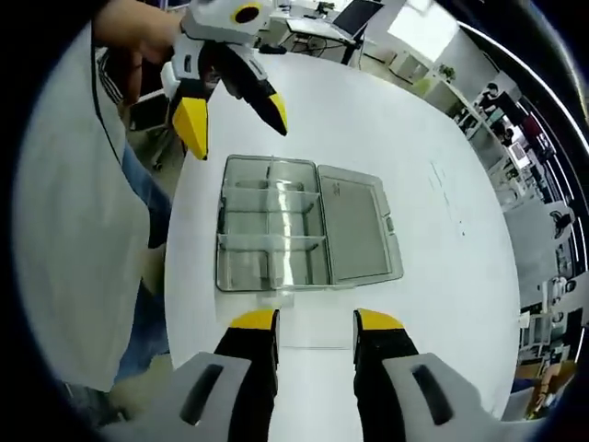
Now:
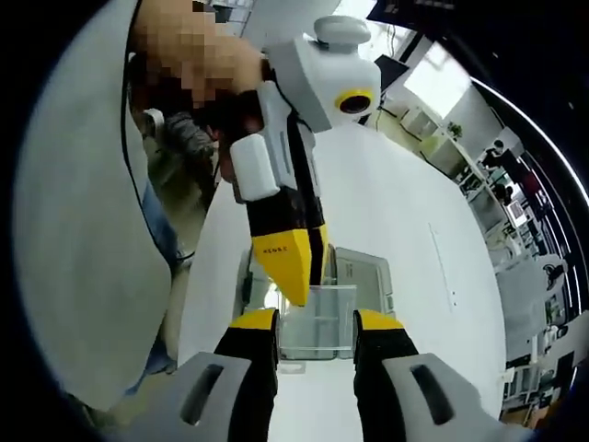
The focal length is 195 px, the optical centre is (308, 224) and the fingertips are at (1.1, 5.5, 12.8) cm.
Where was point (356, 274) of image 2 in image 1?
[345, 193]
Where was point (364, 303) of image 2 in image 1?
[359, 224]
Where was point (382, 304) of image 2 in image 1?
[380, 226]
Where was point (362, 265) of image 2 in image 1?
[351, 184]
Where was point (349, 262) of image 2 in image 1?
[336, 181]
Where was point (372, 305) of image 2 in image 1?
[368, 226]
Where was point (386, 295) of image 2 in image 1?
[384, 216]
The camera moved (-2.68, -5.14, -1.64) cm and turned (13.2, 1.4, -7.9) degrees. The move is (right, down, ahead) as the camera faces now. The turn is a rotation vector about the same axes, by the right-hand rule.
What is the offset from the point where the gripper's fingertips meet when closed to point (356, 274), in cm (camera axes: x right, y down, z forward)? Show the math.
In image 1: (345, 193)
Lens distortion: too large to triangulate
Depth by eye: about 30.1 cm
Right of the camera: about 7.8 cm
Down from the camera: about 8.2 cm
Offset = (right, down, depth) - fingertips = (7.8, 8.2, 30.1) - (1.1, 5.5, 12.8) = (6.7, 2.7, 17.3) cm
Between the fingers? no
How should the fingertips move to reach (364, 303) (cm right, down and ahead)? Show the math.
In image 1: (359, 224)
Lens distortion: too large to triangulate
Depth by eye: about 28.8 cm
Right of the camera: about 9.1 cm
Down from the camera: about 12.8 cm
Offset = (right, down, depth) - fingertips = (9.1, 12.8, 28.8) - (1.1, 5.5, 12.8) = (8.0, 7.3, 16.0) cm
Between the fingers? no
